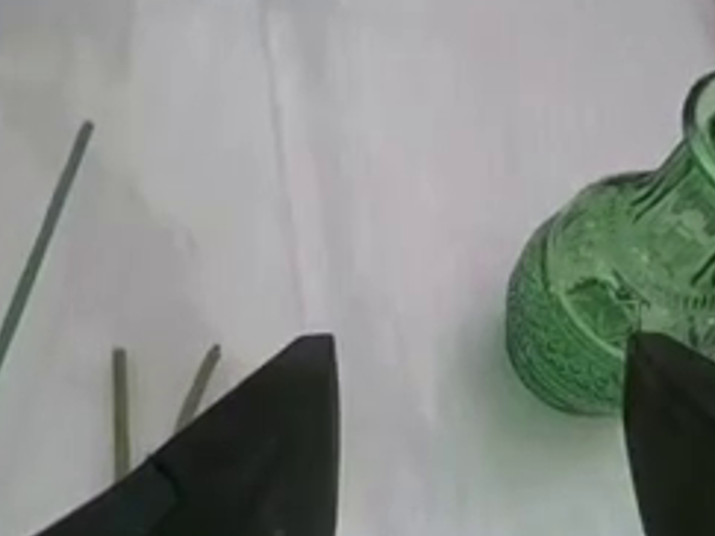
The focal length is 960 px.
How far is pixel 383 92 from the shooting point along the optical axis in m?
0.405

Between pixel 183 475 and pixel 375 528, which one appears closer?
pixel 183 475

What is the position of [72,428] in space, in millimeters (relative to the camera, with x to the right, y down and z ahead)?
(-91, 51, 309)

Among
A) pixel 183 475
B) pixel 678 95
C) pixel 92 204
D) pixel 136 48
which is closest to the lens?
pixel 183 475

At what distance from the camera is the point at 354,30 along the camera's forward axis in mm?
419

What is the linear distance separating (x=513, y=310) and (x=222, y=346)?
0.102 metres

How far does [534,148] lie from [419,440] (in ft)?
0.477

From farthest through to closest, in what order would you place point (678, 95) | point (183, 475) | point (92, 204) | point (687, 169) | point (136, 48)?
point (678, 95) → point (136, 48) → point (92, 204) → point (687, 169) → point (183, 475)

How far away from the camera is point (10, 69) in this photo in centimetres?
37.1

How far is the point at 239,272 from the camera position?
348 millimetres

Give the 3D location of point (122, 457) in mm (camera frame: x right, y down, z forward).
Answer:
(-74, 59, 306)

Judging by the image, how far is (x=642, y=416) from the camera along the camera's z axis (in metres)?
0.099

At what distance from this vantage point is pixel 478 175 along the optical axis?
1.293ft

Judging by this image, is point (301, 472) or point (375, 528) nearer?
point (301, 472)

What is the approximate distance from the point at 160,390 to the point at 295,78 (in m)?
0.149

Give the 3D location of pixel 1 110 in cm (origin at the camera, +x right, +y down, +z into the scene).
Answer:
(-13.4, -6.0, 36.0)

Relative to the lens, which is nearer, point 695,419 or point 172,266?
point 695,419

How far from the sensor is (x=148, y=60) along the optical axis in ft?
1.268

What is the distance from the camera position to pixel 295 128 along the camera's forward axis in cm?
38.6

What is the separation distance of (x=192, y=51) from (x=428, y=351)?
6.28 inches

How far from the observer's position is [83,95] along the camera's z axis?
0.372 meters

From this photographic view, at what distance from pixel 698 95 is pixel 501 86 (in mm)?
175

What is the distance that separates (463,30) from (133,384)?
22.4 centimetres
